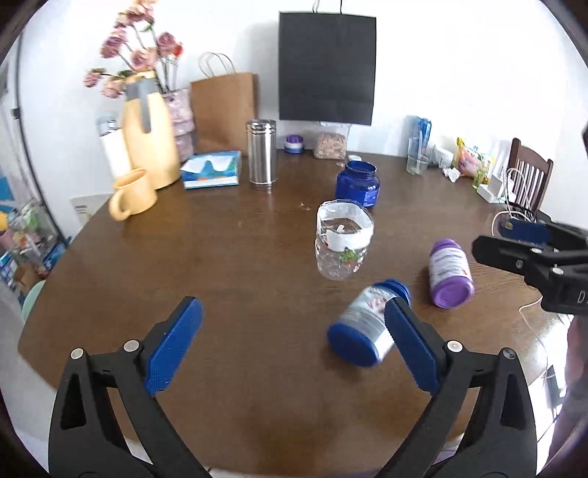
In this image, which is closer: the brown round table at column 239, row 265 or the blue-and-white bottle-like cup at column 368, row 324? the blue-and-white bottle-like cup
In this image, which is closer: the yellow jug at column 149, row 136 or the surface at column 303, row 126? the yellow jug at column 149, row 136
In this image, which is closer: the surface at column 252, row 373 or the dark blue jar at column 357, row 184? the surface at column 252, row 373
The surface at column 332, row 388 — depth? 19.1 centimetres
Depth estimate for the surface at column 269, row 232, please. 37.9 centimetres
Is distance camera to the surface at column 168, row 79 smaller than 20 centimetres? no
